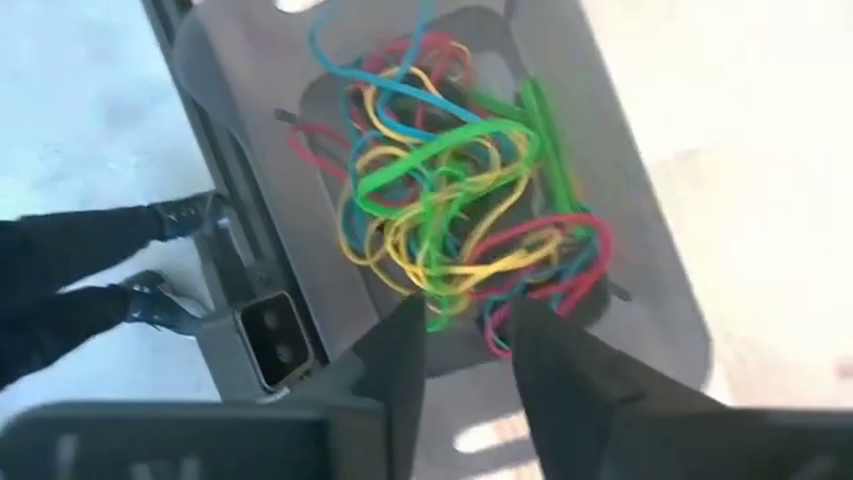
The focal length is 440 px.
Expressed in the hand's own frame, the displacement to the bin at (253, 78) is 10 cm to the left, 6 cm up and 13 cm forward.
